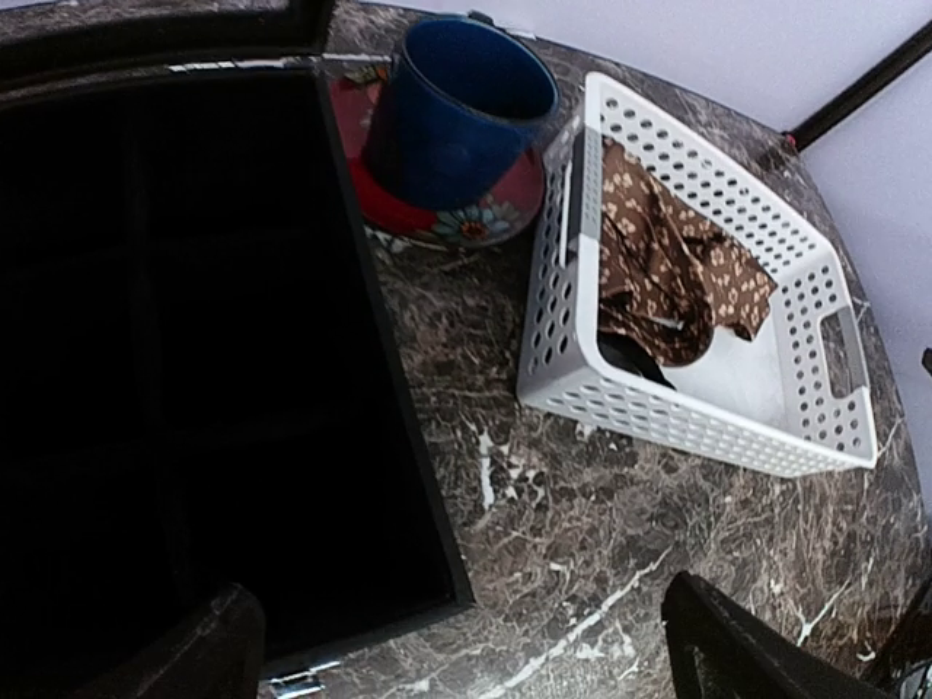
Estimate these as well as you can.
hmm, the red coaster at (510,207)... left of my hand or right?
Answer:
right
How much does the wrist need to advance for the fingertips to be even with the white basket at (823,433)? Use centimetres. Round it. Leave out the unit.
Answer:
21
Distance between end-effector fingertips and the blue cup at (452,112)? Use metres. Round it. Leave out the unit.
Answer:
0.20
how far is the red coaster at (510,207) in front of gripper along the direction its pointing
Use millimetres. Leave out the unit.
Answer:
252
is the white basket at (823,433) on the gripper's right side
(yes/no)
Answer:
Yes
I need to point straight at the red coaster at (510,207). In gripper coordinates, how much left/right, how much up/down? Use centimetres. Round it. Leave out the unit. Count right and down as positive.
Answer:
[3, -5]
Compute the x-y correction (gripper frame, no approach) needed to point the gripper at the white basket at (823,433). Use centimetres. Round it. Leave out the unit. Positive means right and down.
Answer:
[29, 10]
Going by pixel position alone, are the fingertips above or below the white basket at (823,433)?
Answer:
Below
